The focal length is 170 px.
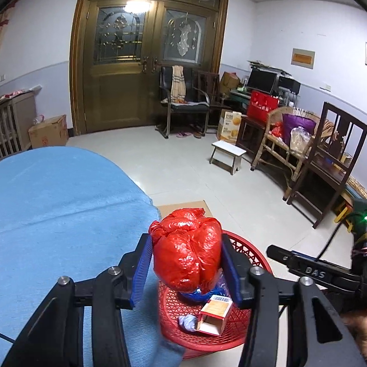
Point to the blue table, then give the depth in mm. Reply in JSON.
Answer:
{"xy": [56, 203], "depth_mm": 293}

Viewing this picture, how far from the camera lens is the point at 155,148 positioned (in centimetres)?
195.4

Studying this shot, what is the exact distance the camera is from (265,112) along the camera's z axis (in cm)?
156.3

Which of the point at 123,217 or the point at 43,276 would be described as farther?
the point at 123,217

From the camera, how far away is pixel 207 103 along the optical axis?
2097 millimetres

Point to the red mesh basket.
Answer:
(250, 251)

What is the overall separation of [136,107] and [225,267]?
2.665 metres

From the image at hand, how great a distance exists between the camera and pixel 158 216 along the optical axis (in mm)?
317

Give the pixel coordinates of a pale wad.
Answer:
[187, 321]

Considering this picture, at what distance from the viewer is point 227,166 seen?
69.43 inches

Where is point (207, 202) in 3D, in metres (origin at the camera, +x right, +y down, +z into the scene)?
(0.182, 0.139, 1.298)

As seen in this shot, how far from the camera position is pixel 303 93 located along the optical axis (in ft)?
5.363

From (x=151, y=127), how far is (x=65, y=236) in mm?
2506

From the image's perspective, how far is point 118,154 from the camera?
1.785m

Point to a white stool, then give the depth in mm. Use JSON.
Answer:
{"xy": [229, 147], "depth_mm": 1617}

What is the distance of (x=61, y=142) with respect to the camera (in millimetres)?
1732

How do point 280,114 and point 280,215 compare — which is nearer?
point 280,215

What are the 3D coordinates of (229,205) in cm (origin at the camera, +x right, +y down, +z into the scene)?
(35.4, 16.3, 129.4)

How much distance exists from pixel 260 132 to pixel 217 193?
0.816m

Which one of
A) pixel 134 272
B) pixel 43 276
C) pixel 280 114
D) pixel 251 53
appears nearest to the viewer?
pixel 134 272

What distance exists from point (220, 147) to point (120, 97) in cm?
164.1

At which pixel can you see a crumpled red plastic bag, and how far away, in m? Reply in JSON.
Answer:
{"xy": [187, 248], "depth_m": 0.099}
